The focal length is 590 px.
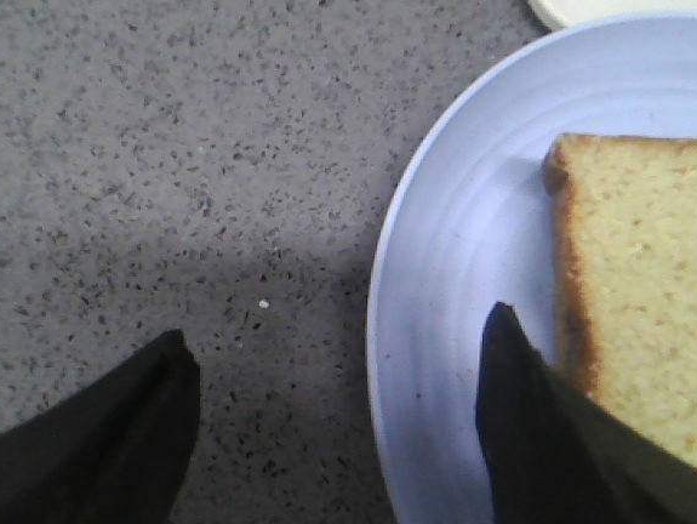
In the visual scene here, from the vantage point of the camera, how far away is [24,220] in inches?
7.12

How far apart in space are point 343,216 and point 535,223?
0.062 metres

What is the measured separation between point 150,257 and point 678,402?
0.504 feet

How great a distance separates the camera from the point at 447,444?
0.167 m

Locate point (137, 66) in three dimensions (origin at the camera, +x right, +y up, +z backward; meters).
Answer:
(-0.071, 0.066, -0.200)

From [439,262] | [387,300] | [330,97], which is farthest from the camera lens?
[330,97]

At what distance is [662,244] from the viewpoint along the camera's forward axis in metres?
0.172

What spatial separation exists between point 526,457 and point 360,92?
0.145 meters

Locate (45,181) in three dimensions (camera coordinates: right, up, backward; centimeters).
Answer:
(-9.4, 2.5, -18.5)

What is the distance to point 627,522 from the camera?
6.9cm

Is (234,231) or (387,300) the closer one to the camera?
(387,300)

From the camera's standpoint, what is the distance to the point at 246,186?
191 millimetres

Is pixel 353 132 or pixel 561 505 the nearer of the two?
pixel 561 505

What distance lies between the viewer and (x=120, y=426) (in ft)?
0.269

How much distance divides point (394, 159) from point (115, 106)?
9.3 centimetres

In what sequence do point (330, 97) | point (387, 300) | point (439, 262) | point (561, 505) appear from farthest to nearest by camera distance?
point (330, 97)
point (439, 262)
point (387, 300)
point (561, 505)

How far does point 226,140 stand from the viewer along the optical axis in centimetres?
19.5

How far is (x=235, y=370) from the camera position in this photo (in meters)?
0.174

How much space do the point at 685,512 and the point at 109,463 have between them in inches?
2.71

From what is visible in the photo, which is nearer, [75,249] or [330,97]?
[75,249]

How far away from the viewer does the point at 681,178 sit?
0.180 m

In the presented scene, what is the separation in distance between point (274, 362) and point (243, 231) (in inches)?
1.66

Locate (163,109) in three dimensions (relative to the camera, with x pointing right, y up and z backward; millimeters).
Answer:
(-61, 50, -196)
